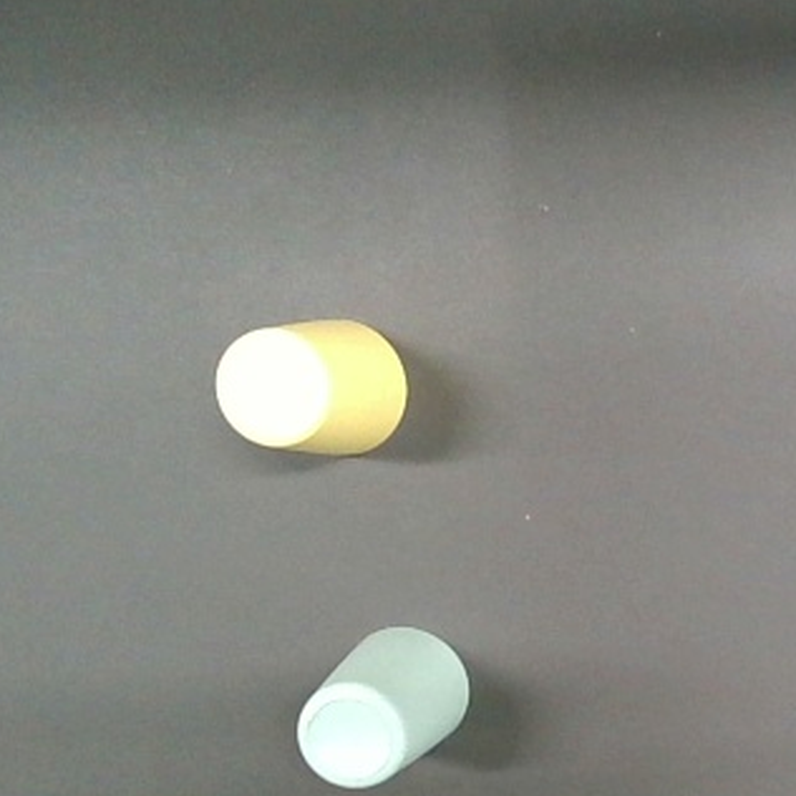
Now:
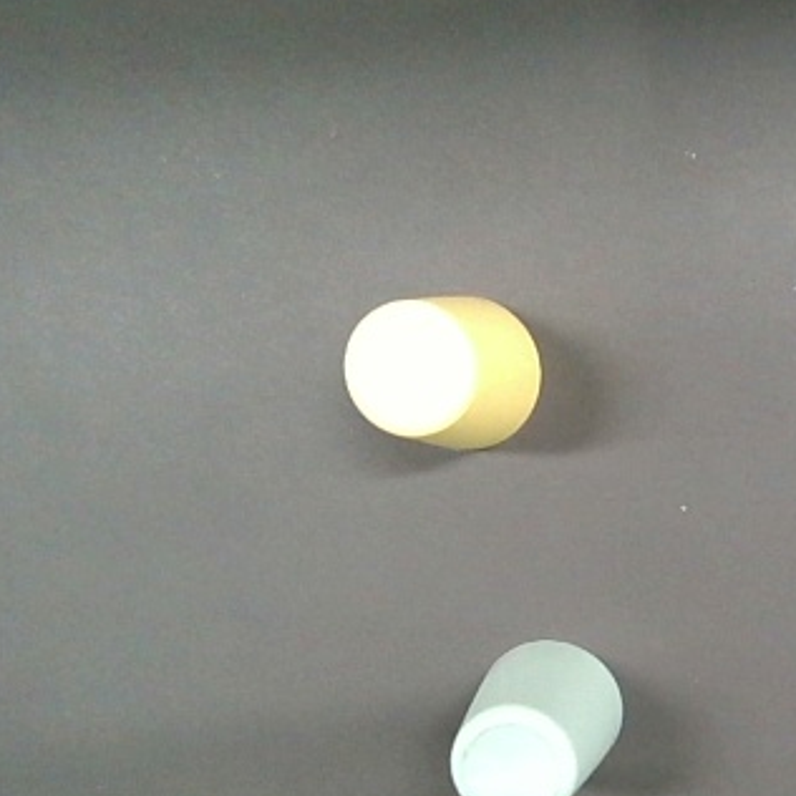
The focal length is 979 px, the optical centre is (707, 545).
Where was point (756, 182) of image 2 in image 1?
[603, 234]
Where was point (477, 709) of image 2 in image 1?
[325, 685]
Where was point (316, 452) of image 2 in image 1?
[206, 449]
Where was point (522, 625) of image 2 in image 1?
[380, 614]
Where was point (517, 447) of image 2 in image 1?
[384, 455]
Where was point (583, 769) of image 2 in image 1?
[421, 742]
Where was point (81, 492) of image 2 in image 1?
out of view
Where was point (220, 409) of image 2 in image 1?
[122, 406]
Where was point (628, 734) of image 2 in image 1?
[473, 714]
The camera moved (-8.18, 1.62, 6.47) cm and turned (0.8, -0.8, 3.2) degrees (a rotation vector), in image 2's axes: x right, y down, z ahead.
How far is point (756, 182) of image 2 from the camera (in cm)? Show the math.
In image 1: (603, 234)
Lens distortion: small
Corrected for the turn = (603, 234) rotated by (-0.8, 0.8, -3.2) degrees = (601, 255)
Disparity in x = 601 - 756 = -155 px
Pixels from centre = 601 - 707 = -106 px
Depth = (focal length * move right - pixels from centre * move ahead) / disparity = (979 * (-8.18) - (-106) * 6.47) / (-155) = (-8008.22 - (-685.82)) / (-155) = -7322.4 / (-155) = 47.2 cm
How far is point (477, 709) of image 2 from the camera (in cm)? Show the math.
In image 1: (325, 685)
Lens distortion: small
Corrected for the turn = (325, 685) rotated by (-0.8, 0.8, -3.2) degrees = (349, 719)
Disparity in x = 349 - 477 = -128 px
Pixels from centre = 349 - 707 = -358 px
Depth = (focal length * move right - pixels from centre * move ahead) / disparity = (979 * (-8.18) - (-358) * 6.47) / (-128) = (-8008.22 - (-2316.26)) / (-128) = -5691.96 / (-128) = 44.5 cm
